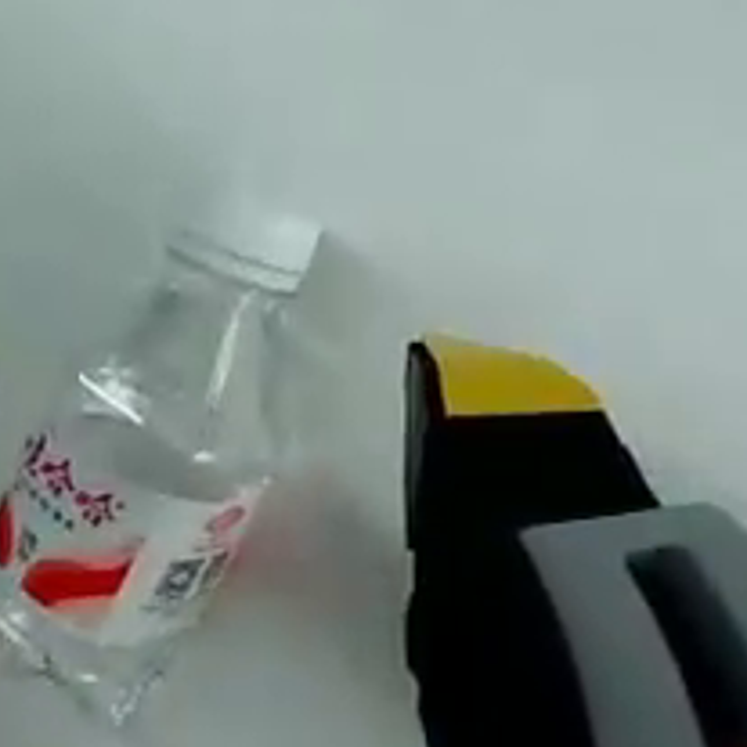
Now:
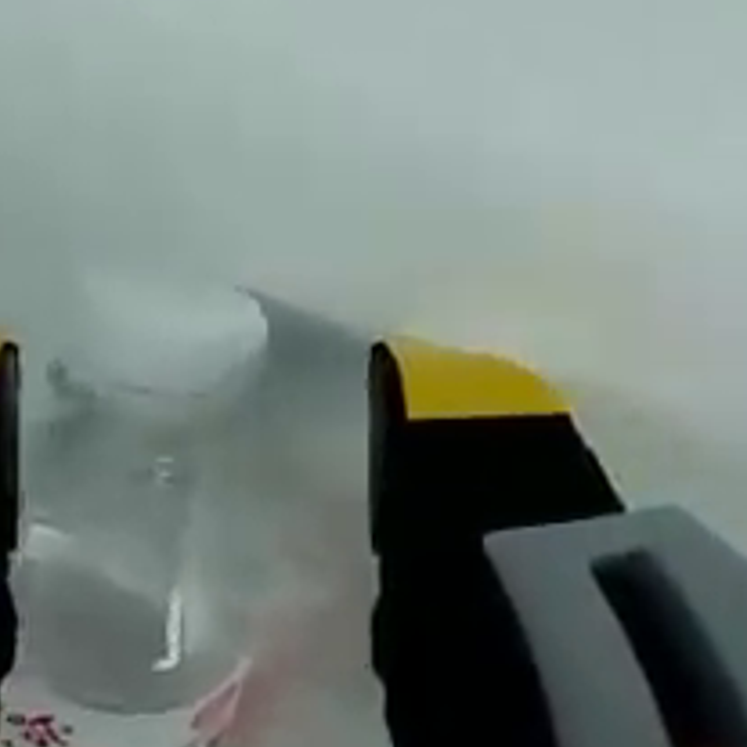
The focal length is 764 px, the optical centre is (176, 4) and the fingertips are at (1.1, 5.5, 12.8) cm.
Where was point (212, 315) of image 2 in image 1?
[284, 223]
